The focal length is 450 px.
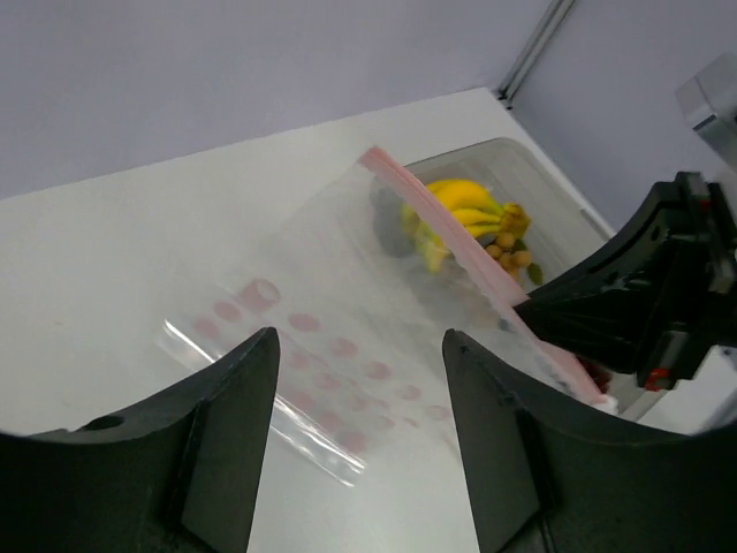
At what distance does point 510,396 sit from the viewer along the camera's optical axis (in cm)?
8.7

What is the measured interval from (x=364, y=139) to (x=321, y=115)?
0.080m

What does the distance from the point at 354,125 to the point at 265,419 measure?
703 mm

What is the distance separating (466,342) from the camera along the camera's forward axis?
0.418 ft

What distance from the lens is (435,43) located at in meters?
0.738

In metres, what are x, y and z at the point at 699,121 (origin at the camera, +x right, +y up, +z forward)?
(0.133, 0.064, 0.180)

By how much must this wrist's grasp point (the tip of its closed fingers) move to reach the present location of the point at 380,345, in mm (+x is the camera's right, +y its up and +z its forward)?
(15, -63, 428)

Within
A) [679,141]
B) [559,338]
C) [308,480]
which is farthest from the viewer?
[679,141]

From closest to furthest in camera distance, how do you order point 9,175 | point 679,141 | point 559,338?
point 559,338 < point 9,175 < point 679,141

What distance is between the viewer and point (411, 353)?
0.583 meters

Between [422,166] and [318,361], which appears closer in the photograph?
[318,361]

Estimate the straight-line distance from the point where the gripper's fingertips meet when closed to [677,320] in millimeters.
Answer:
171

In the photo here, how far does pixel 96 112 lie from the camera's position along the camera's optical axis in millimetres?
518

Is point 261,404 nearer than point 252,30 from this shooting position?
Yes

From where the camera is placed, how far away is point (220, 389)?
8.9 cm

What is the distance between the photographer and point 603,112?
2.703ft

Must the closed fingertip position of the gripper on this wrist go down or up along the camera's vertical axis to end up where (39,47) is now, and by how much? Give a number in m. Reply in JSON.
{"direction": "up", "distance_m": 0.245}

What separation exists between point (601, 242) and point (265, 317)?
0.504 meters

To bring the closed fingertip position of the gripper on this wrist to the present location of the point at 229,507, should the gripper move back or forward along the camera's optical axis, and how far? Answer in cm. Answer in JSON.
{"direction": "back", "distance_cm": 5.7}

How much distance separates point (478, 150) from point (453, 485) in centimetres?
48.1

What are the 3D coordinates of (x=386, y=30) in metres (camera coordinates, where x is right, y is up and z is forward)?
(0.024, 0.369, 0.657)

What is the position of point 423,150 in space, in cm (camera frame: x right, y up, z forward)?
(9.2, 22.6, 77.7)

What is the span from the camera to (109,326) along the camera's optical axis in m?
0.496

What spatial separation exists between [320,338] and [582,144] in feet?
2.205

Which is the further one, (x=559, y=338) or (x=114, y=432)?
(x=559, y=338)

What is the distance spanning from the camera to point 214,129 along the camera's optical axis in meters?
0.640

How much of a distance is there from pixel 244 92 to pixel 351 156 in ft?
0.622
